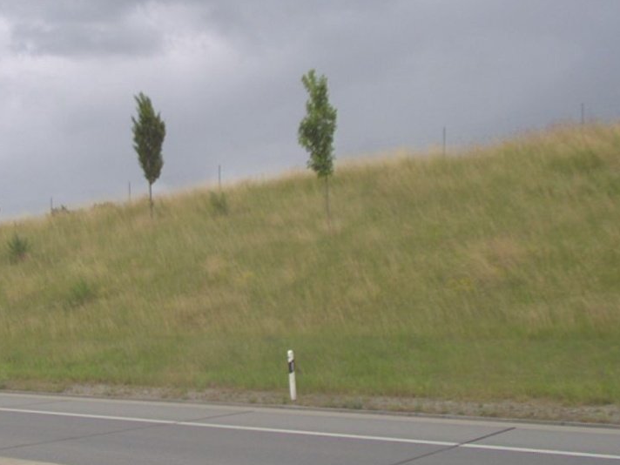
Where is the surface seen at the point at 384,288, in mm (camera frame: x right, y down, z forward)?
(2011, 1553, 25454)

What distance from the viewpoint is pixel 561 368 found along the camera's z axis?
18.8m

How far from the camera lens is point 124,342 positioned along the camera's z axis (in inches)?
1028

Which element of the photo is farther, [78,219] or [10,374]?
[78,219]

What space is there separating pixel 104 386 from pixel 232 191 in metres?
18.6

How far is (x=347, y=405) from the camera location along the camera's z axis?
1826 cm

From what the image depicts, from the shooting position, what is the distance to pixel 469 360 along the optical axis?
1987 cm

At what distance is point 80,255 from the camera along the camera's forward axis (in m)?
37.6

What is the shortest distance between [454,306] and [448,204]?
963cm

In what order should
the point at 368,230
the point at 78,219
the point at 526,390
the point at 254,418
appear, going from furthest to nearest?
the point at 78,219 → the point at 368,230 → the point at 526,390 → the point at 254,418

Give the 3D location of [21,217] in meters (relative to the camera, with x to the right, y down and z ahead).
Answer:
(-15.47, -0.95, 45.29)

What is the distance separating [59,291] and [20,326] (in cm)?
270

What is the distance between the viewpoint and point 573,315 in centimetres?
2089

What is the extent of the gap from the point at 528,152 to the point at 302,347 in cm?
1651

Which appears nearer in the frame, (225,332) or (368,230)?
(225,332)

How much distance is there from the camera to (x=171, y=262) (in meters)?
33.2

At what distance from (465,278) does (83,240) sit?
21.2m

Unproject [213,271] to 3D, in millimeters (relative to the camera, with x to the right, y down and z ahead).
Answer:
(-3331, 1281, 30170)

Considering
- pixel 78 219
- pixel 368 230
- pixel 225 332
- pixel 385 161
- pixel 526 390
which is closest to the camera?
pixel 526 390

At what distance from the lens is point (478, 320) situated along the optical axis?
71.6 feet

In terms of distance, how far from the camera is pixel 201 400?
2055cm

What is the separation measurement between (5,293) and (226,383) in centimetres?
1707
